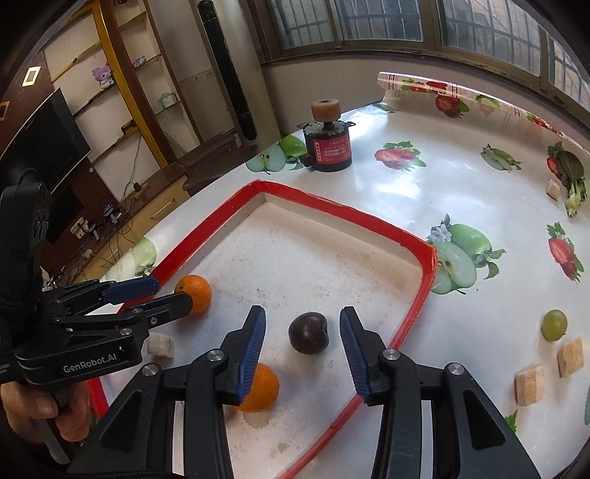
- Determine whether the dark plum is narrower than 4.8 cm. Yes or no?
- Yes.
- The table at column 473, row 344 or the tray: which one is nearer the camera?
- The table.
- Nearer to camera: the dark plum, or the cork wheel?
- The dark plum.
